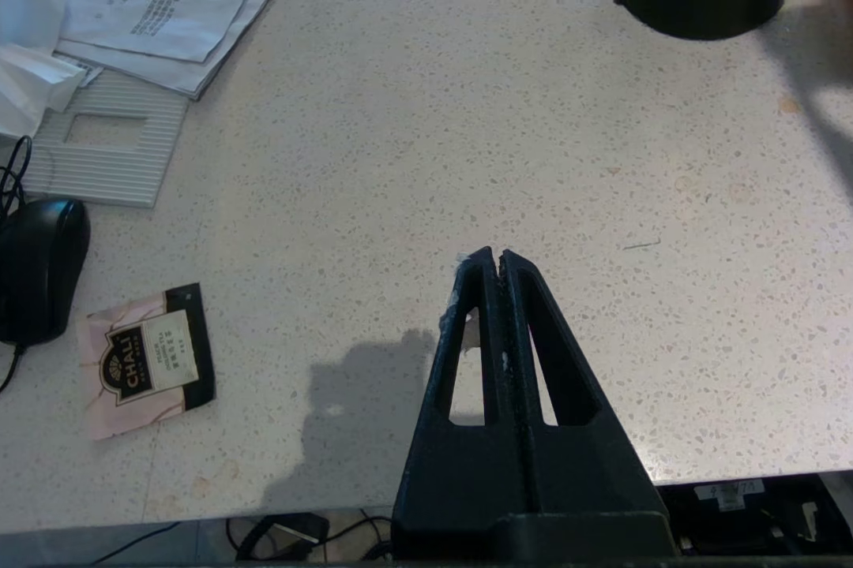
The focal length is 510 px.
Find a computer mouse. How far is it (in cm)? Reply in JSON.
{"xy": [35, 245], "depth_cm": 37.6}
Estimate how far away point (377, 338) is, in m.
0.349
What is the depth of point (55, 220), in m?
0.386
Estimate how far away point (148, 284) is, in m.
0.385
